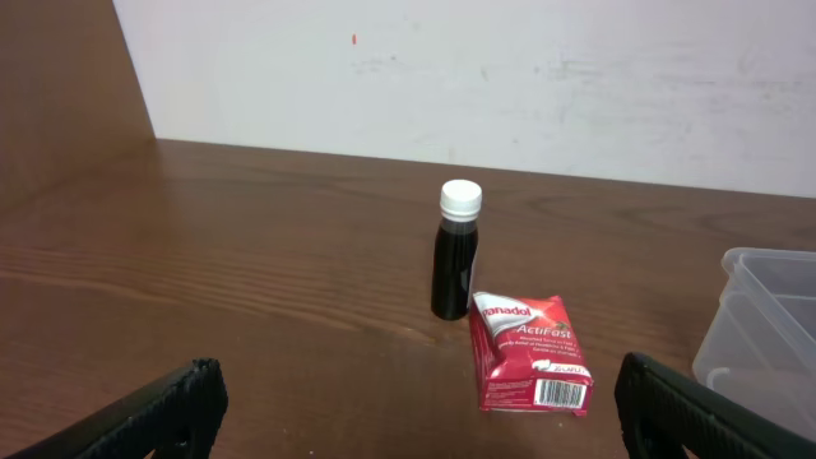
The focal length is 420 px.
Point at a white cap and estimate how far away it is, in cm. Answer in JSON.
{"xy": [460, 202], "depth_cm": 29.6}
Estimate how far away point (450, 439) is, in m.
0.257
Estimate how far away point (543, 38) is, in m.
0.506
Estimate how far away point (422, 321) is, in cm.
34.4
